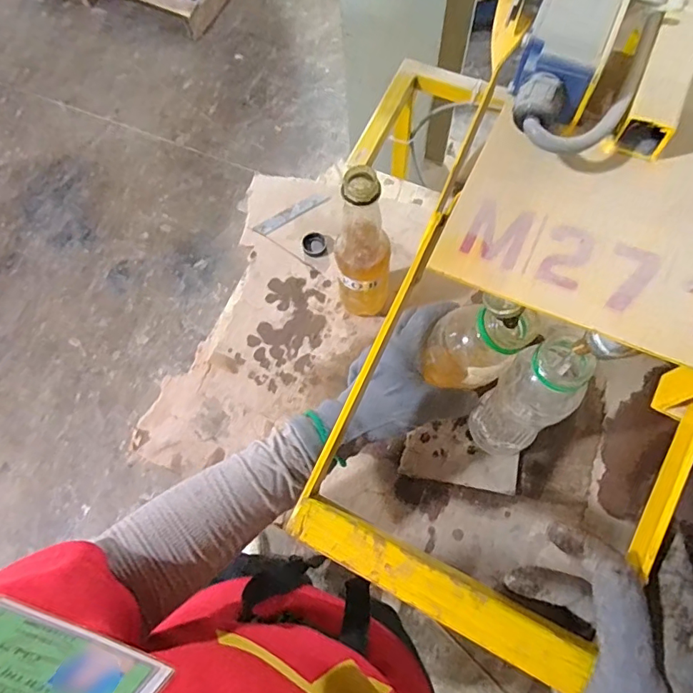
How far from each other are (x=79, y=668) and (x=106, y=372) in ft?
4.344

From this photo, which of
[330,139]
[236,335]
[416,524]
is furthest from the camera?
[330,139]

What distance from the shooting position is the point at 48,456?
132.4 cm

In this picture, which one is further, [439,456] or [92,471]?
[92,471]

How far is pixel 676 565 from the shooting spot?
262 mm

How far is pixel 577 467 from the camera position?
1.680 ft

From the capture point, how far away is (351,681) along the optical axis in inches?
12.36

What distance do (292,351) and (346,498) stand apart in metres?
0.174

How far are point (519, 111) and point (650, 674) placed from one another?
281mm

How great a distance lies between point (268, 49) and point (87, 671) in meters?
2.027

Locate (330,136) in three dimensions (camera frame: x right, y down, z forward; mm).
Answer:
(-53, -696, 1649)

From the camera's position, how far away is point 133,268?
152.1 centimetres

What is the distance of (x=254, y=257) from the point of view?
0.619m

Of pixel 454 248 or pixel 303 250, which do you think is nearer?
pixel 454 248

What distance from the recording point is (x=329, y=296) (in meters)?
0.594

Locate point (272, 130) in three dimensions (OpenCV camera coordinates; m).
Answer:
(-0.249, -0.729, 1.681)

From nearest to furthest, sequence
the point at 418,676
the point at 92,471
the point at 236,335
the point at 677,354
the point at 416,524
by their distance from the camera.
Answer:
the point at 677,354, the point at 418,676, the point at 416,524, the point at 236,335, the point at 92,471

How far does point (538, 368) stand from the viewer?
0.359 meters

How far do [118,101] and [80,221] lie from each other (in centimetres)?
50.1

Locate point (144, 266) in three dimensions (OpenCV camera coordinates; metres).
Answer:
(-0.617, -0.244, 1.524)

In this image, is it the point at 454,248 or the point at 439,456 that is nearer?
the point at 454,248

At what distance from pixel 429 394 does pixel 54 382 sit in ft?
4.440

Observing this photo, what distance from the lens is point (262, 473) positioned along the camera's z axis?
0.358m
